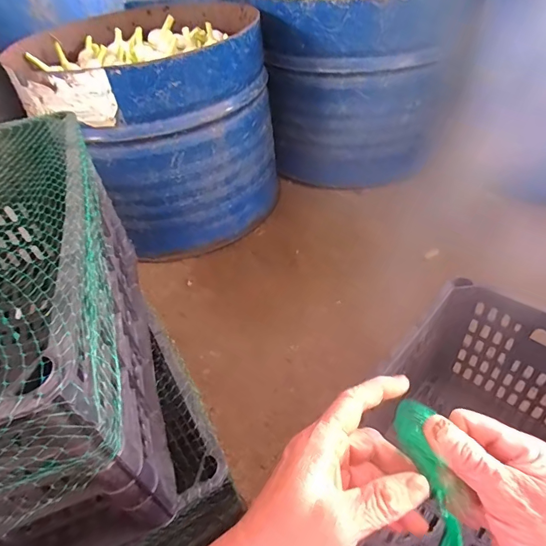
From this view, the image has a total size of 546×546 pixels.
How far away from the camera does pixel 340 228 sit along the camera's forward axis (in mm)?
988

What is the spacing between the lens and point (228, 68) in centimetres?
76.1

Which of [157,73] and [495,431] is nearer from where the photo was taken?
[495,431]

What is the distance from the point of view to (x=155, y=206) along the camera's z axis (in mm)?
899

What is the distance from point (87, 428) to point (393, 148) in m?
1.002

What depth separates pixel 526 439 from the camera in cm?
24.3

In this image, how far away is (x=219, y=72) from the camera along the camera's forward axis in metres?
0.750

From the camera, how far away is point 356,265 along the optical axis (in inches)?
35.91

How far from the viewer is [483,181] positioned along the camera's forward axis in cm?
96.8

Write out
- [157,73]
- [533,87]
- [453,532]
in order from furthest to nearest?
[533,87] → [157,73] → [453,532]

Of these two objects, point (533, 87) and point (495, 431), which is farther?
point (533, 87)

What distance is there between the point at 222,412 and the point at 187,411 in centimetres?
28.0

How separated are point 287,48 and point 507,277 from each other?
70.3 cm

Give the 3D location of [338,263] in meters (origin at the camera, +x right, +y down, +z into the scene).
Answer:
(0.153, -0.022, 0.920)

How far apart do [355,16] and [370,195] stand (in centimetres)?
41.6

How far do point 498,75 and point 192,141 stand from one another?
26.71 inches

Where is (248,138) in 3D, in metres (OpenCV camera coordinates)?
(-0.055, -0.304, 0.898)

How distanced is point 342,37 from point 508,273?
610 mm

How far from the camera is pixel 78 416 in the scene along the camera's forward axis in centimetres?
22.3

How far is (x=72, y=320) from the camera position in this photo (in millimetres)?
237

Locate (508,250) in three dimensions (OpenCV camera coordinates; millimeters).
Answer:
(515, -50, 864)

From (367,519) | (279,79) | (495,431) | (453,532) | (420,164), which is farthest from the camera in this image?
(420,164)

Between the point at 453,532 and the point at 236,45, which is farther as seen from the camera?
the point at 236,45
